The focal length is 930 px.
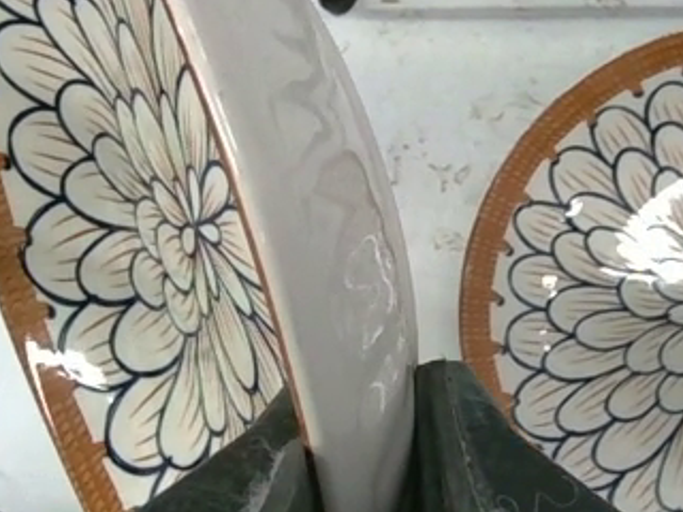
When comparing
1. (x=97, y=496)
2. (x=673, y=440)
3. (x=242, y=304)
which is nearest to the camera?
(x=242, y=304)

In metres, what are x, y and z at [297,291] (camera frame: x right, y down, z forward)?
(-0.004, 0.004, 0.095)

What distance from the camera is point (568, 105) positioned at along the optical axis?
0.37m

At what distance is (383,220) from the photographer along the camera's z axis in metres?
0.12

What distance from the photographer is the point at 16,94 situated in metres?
0.24

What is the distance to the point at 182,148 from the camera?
0.19 meters

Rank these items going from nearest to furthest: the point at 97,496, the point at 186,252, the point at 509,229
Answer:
the point at 186,252 → the point at 97,496 → the point at 509,229

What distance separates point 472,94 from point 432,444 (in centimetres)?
36.3

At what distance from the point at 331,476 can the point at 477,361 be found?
0.913 feet

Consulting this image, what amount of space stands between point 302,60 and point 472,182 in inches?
13.29

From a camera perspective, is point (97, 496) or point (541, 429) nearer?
point (97, 496)

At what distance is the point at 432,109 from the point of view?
1.521 ft

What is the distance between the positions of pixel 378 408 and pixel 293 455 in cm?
1.2

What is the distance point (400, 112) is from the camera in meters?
0.47

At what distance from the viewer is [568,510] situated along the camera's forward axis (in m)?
0.08

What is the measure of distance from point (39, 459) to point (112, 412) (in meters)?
0.37

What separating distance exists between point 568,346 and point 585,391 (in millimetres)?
20

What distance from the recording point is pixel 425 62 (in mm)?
471

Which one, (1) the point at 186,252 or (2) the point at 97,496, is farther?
(2) the point at 97,496

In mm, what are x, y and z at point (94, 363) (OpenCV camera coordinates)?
(-67, 29, 257)

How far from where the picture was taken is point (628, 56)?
1.156 ft

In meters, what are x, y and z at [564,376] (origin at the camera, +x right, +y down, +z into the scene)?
(0.091, 0.049, 0.371)
